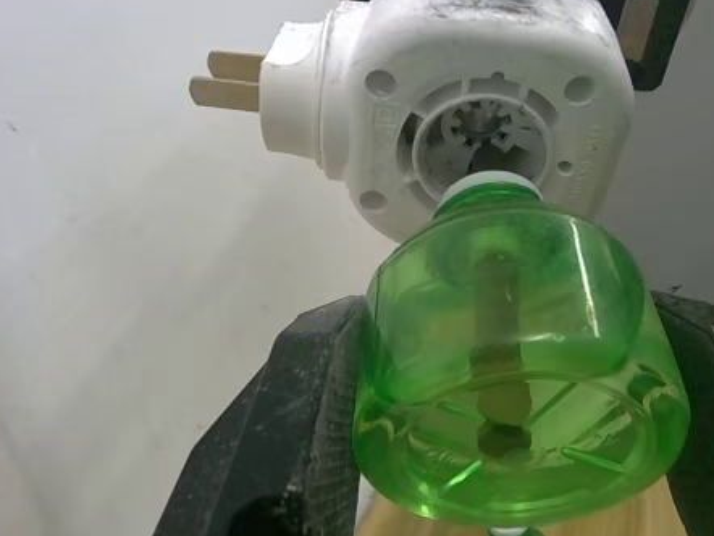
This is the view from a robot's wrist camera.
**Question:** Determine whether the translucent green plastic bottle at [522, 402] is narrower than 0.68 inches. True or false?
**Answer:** false

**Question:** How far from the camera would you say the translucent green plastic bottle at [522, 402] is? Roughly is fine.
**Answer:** Maybe 0.08 metres.

